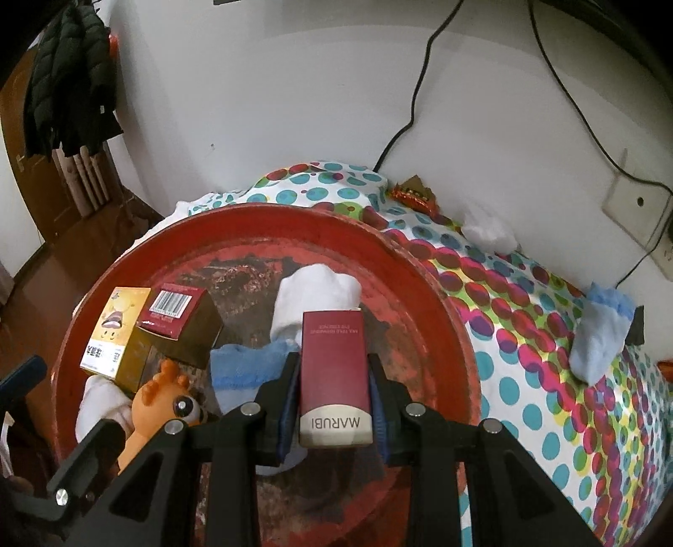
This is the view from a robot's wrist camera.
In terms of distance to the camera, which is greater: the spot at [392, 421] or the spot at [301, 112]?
the spot at [301, 112]

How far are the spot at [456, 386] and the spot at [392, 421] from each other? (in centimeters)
9.2 centimeters

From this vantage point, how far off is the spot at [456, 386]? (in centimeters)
14.1 centimeters

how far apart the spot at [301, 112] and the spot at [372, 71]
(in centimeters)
14.1 centimeters

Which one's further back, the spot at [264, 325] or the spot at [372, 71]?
the spot at [372, 71]

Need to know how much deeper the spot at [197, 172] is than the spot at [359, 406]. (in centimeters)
55.6 centimeters

